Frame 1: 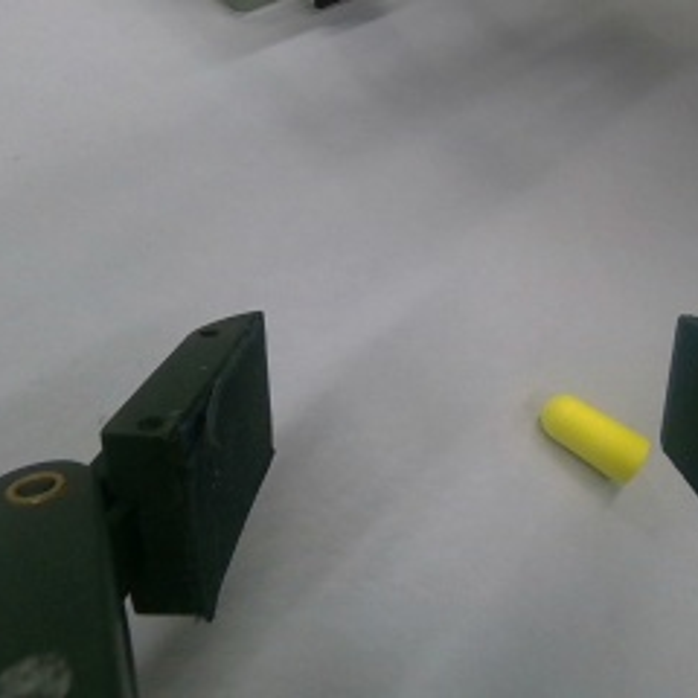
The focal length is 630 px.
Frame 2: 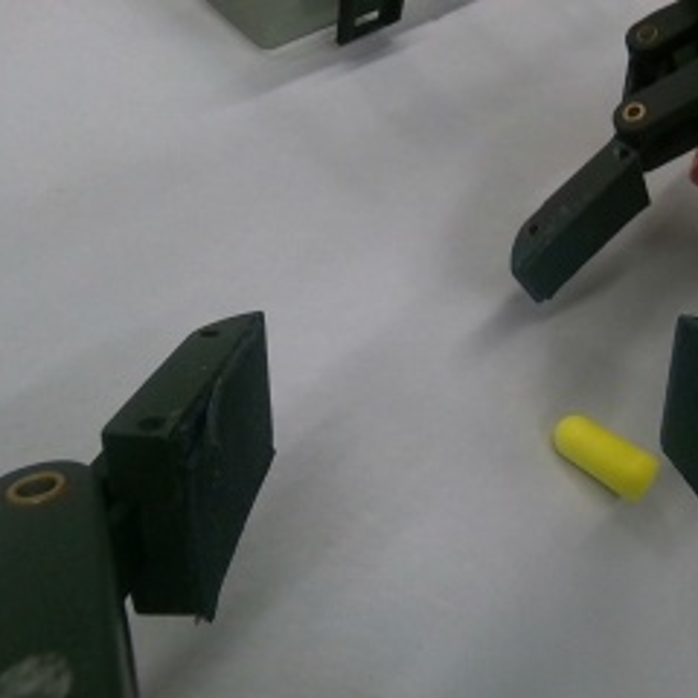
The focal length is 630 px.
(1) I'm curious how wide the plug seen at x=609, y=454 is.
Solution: 1.1 centimetres
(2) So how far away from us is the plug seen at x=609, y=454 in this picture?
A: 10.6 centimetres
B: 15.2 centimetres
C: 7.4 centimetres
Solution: B
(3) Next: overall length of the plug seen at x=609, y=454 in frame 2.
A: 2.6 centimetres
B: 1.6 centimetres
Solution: A
